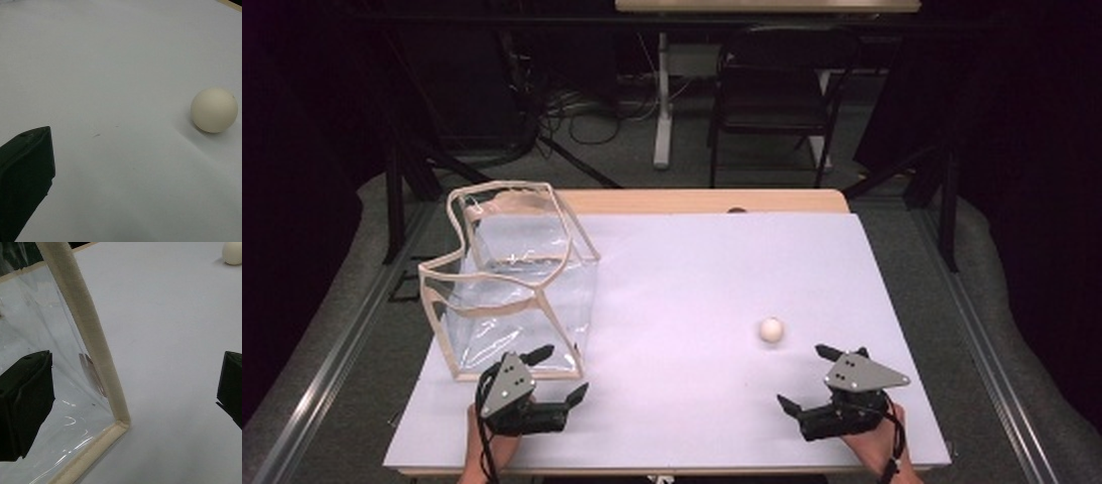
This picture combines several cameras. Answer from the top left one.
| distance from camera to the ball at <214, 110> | 17.8 cm |
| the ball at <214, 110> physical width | 3.8 cm |
